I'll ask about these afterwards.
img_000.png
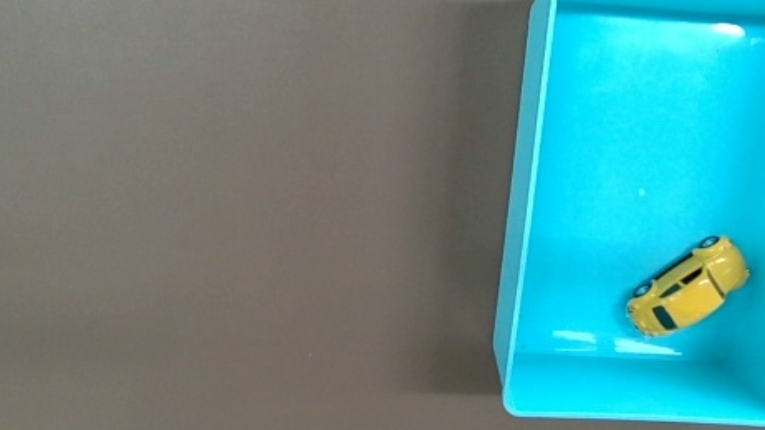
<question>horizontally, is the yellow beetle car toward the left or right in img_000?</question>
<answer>right</answer>
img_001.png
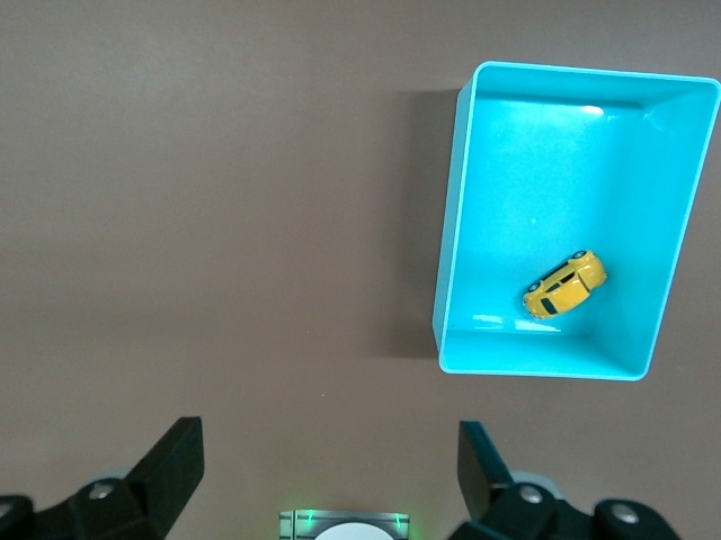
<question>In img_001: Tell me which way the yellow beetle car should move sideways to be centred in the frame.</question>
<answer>left</answer>
